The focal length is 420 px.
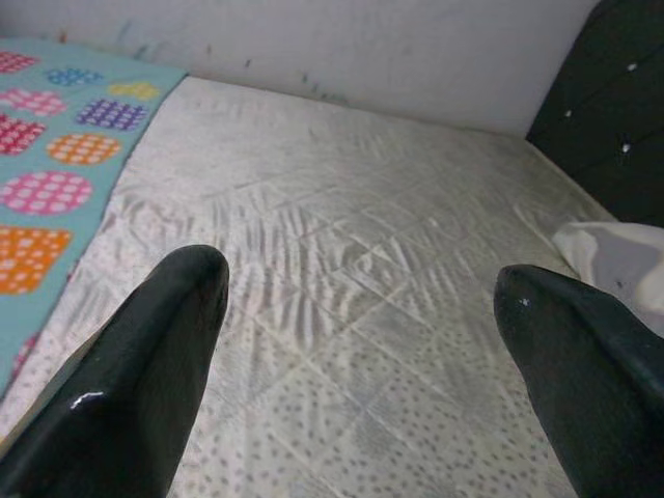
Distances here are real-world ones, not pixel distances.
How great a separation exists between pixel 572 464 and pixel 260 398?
1.477 ft

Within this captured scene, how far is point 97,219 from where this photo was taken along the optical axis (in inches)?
26.18

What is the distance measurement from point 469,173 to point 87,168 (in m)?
0.911

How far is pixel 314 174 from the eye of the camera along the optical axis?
937 millimetres

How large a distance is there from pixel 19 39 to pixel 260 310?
1077mm

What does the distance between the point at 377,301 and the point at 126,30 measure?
1.092 metres

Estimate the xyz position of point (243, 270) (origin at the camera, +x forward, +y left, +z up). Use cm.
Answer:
(64.4, 13.9, -3.0)

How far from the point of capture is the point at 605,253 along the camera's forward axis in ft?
2.603

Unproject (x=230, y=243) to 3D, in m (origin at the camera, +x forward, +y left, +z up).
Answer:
(0.689, 0.169, 0.012)

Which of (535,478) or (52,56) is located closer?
(535,478)

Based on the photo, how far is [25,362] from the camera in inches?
18.03

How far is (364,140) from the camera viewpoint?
1.168m

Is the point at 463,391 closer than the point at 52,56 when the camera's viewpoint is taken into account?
Yes

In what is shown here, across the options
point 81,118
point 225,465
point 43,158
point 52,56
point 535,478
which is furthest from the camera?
point 52,56

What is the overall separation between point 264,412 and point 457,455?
226 millimetres

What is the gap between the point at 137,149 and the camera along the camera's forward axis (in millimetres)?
850

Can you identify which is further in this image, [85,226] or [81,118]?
[81,118]

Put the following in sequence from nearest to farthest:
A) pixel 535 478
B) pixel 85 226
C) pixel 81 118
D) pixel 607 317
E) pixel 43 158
1. pixel 607 317
2. pixel 535 478
3. pixel 85 226
4. pixel 43 158
5. pixel 81 118

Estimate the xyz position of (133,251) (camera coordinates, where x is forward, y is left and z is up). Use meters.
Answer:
(0.626, 0.300, -0.001)

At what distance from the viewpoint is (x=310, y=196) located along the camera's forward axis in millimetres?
861

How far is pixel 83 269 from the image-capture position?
57.9 cm

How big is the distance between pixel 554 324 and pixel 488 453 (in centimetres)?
49.3

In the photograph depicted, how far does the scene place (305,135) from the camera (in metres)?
1.096
